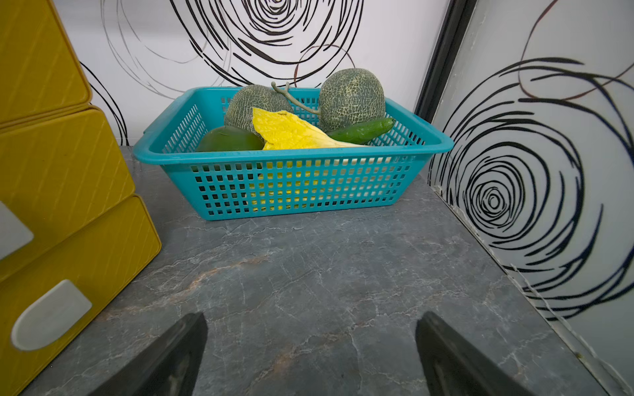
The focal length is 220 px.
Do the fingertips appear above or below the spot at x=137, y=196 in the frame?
below
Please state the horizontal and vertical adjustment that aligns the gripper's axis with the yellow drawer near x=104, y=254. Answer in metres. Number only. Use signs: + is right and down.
-0.175, 0.036
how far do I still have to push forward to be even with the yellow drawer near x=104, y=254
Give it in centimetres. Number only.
8.2
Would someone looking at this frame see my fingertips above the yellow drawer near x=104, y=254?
no
